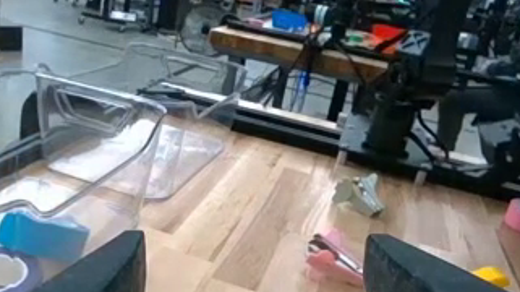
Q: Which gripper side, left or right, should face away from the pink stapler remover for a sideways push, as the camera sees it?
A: Left
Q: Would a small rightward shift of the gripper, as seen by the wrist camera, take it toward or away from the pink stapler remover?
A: Toward
